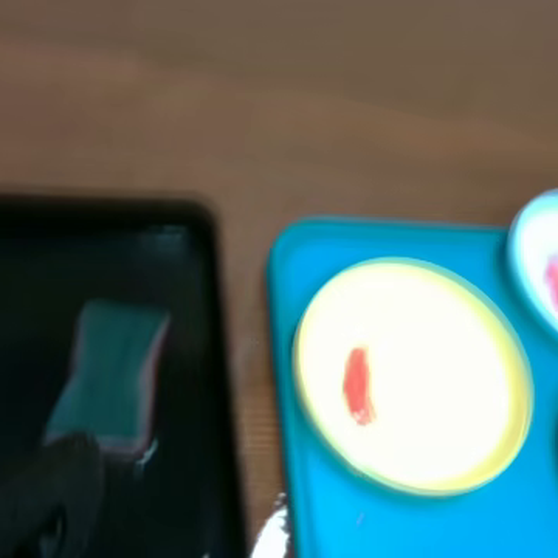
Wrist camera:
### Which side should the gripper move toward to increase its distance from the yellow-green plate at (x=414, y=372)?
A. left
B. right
A

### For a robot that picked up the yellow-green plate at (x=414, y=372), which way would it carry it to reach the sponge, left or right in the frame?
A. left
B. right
A

